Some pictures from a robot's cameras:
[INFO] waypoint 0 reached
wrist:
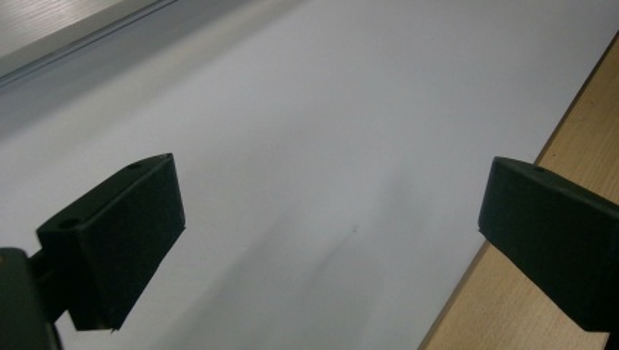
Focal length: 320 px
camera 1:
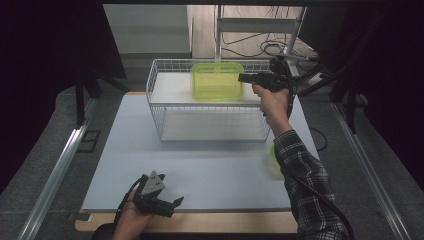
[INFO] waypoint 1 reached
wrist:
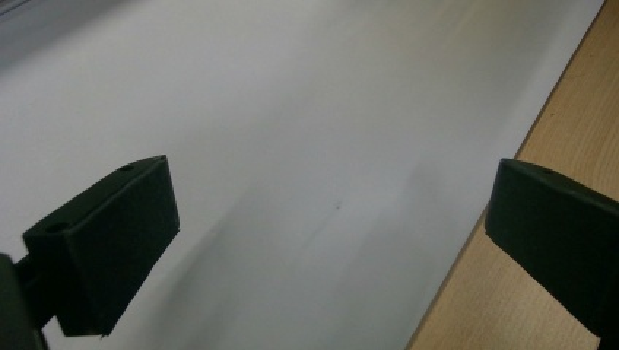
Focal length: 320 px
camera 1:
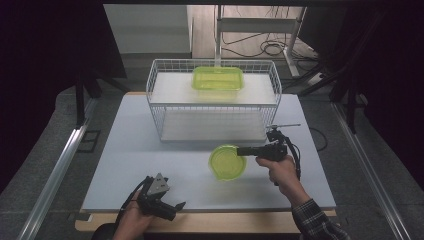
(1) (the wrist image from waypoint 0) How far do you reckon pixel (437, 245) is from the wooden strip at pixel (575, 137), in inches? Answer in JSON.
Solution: {"answer_in": 4.2}
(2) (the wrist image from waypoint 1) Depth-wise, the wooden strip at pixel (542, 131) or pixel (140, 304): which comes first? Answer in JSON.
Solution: {"answer": "pixel (140, 304)"}
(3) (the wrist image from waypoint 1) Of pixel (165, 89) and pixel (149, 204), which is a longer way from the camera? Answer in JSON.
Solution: {"answer": "pixel (165, 89)"}
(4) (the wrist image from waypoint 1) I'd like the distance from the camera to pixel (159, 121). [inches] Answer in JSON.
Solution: {"answer_in": 5.5}
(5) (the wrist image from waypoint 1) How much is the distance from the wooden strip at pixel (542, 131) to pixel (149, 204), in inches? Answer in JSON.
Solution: {"answer_in": 6.3}
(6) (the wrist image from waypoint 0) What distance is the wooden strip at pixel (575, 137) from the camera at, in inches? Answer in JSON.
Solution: {"answer_in": 6.6}
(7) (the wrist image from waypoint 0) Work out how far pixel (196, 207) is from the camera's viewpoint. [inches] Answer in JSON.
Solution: {"answer_in": 5.6}
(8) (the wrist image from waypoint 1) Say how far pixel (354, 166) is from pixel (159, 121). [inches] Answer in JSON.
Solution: {"answer_in": 3.4}
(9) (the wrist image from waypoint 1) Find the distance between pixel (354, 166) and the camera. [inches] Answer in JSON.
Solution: {"answer_in": 5.1}
